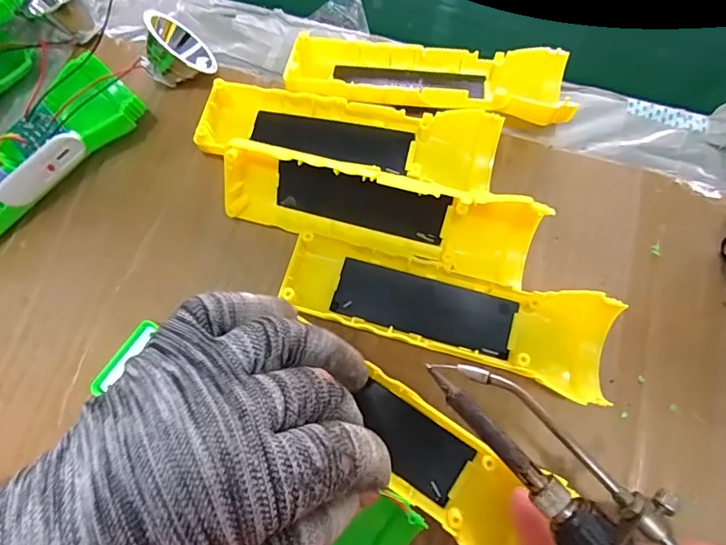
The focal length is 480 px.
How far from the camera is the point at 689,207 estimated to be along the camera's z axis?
0.274m

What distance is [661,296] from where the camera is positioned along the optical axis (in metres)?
0.259

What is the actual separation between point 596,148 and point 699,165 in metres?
0.063

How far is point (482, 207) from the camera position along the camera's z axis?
0.816ft

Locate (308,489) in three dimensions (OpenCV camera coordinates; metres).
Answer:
(-0.016, 0.065, 0.144)

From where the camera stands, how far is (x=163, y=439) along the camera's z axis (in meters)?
0.135

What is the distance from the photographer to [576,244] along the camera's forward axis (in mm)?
265

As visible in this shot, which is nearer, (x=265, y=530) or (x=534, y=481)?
(x=265, y=530)

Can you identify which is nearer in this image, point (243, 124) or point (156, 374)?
point (156, 374)

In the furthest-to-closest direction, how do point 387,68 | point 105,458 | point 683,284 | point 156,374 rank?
point 387,68
point 683,284
point 156,374
point 105,458

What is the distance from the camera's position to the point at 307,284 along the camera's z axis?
0.252m

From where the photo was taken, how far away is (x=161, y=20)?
26.5 cm

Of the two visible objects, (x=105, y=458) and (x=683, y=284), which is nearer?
(x=105, y=458)

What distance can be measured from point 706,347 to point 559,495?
148 millimetres

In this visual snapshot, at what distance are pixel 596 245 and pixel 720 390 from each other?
0.313 ft

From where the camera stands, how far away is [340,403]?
0.179 meters

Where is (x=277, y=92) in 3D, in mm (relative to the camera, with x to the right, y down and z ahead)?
(-48, -102, 271)

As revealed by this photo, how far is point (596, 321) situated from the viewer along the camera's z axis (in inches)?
9.18

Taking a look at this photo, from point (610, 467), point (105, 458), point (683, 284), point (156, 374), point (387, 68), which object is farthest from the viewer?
point (387, 68)

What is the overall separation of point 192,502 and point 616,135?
0.977 feet

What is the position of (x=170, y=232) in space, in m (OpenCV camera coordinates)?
(-0.107, -0.022, 0.264)

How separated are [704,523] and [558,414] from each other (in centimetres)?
8.4

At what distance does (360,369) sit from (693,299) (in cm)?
18.9
